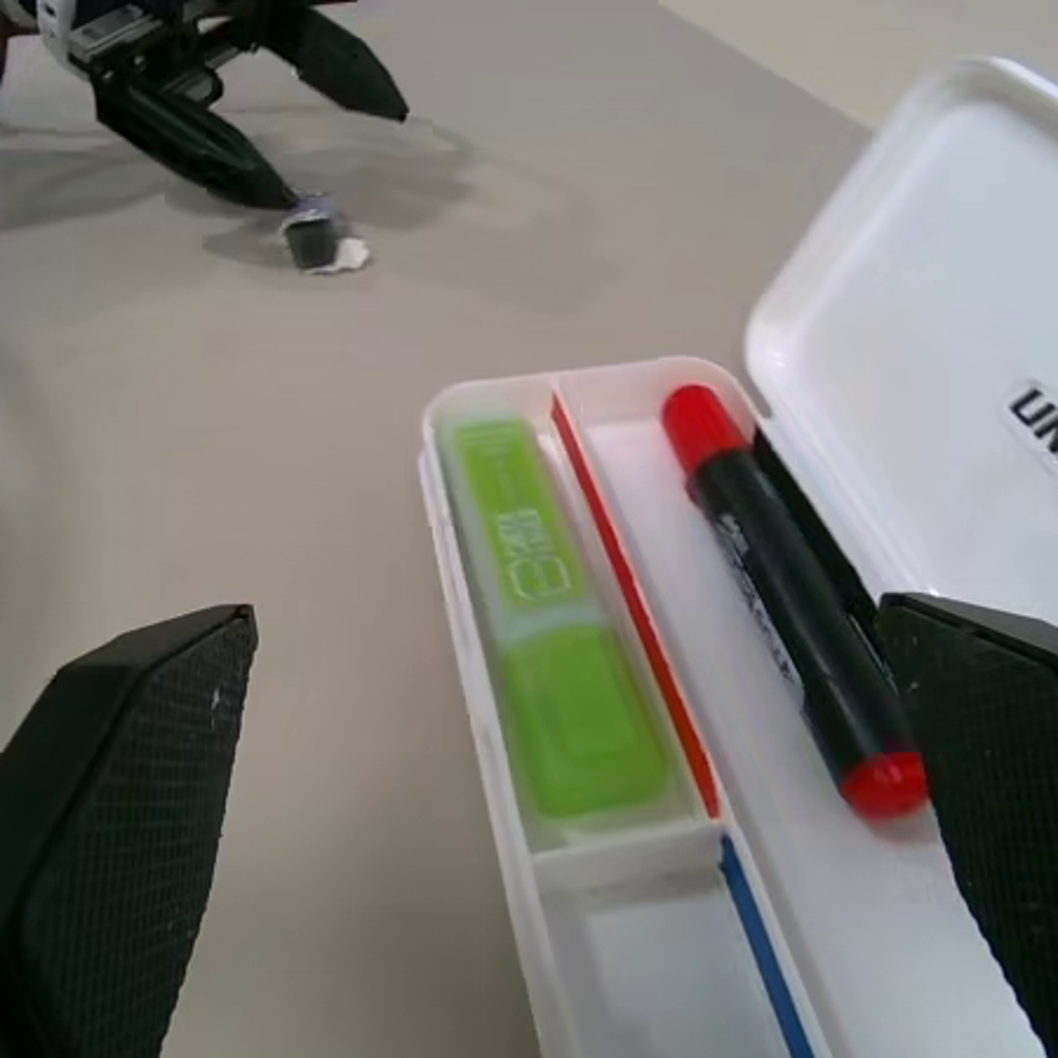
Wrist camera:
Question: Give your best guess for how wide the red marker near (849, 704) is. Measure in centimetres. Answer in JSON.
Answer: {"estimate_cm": 1.8}

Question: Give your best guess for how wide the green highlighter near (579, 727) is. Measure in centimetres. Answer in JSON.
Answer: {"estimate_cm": 2.5}

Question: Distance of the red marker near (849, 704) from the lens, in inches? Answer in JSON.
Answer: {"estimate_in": 7.2}

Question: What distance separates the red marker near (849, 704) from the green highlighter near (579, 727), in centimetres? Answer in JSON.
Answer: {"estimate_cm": 5.3}

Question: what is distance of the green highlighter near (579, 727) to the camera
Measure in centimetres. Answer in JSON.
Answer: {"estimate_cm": 18.1}

